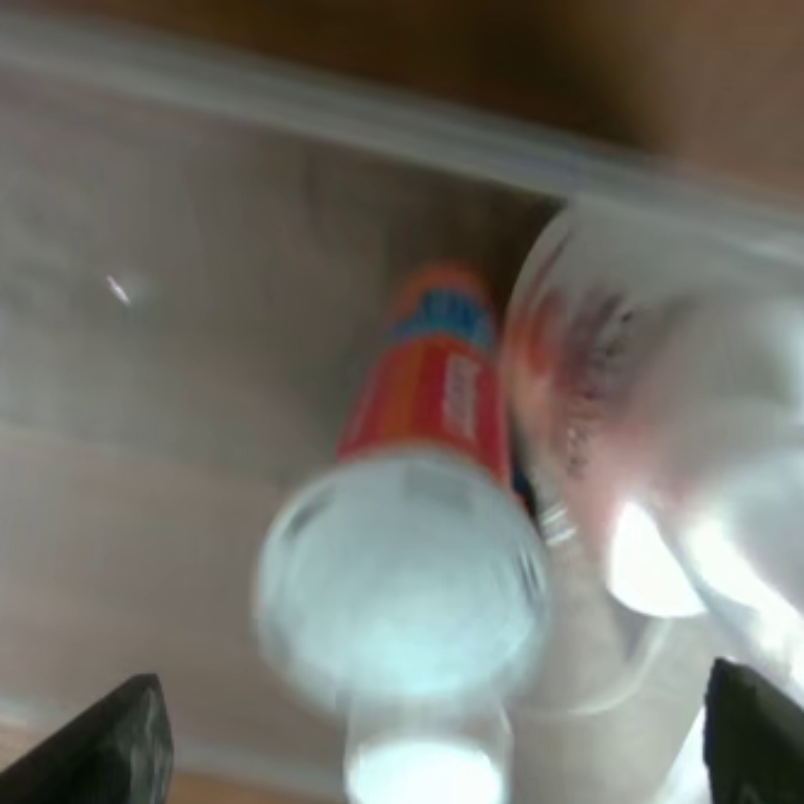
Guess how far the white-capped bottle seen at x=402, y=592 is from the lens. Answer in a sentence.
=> It's about 9 centimetres away.
